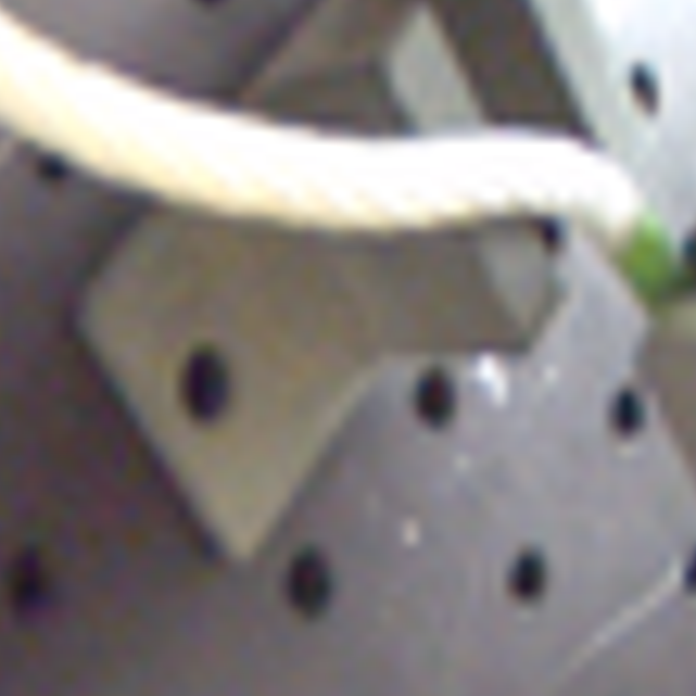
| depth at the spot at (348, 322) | 152mm. |
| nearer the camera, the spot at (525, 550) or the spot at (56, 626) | The spot at (56, 626). |
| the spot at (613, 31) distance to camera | 179mm. |
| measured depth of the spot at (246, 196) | 119mm. |
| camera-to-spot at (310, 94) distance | 137mm. |
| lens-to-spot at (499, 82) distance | 147mm. |
